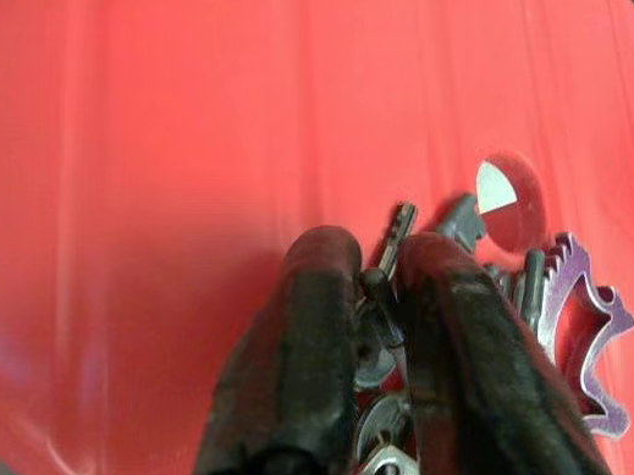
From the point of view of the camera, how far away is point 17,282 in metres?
0.083

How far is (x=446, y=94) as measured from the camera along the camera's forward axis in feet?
0.486

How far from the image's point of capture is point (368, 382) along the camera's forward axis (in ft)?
0.365

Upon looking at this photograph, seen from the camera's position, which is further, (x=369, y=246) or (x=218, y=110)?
(x=369, y=246)

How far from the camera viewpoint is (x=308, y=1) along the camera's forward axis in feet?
0.400

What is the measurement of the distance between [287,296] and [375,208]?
53mm

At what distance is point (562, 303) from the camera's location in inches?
5.91

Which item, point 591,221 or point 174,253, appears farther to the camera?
point 591,221

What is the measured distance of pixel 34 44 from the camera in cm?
9.0

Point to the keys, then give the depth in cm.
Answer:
(375,364), 11.3 cm

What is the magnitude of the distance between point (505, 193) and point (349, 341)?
12.2 centimetres

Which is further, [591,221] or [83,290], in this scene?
[591,221]

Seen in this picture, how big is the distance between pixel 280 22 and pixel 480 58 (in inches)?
3.19

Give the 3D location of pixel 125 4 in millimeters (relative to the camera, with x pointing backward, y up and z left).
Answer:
(-99, 48, 39)

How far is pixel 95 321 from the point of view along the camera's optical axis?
0.288 feet

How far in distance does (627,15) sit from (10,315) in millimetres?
249

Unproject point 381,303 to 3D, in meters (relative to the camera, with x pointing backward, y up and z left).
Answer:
(-0.113, -0.015, -0.015)

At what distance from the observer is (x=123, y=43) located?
0.321ft

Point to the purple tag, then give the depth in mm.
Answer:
[590,333], 155 mm
